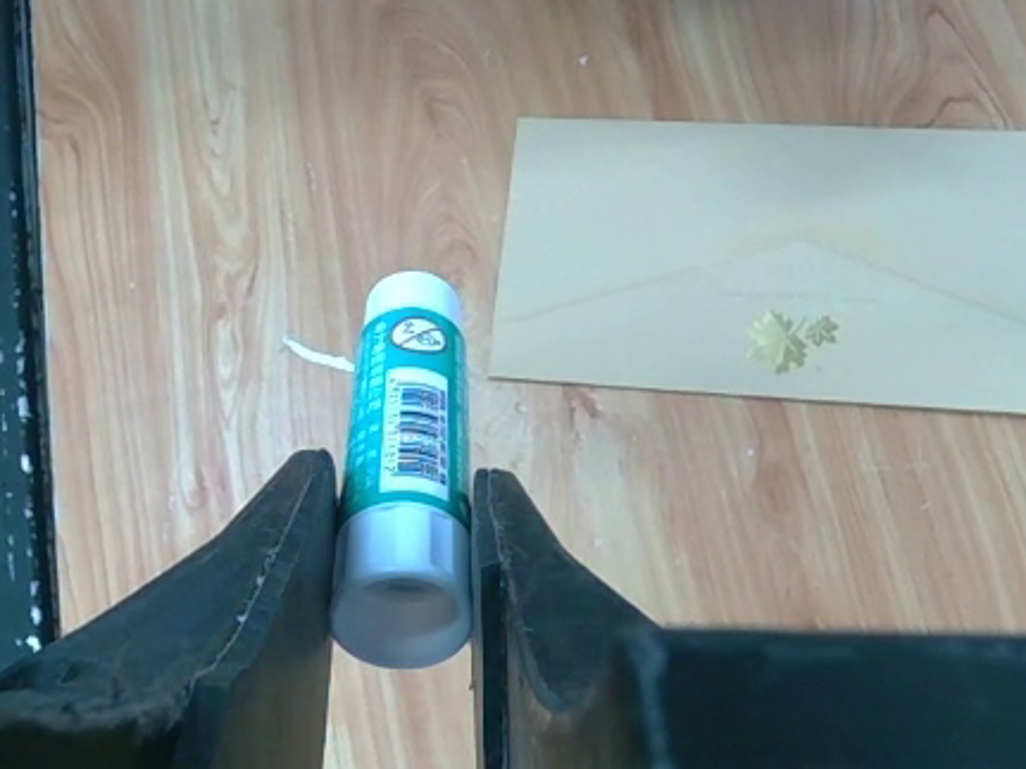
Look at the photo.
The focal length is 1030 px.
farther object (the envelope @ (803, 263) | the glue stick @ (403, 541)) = envelope
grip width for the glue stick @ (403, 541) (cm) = 1.7
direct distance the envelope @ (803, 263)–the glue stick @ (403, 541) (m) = 0.286
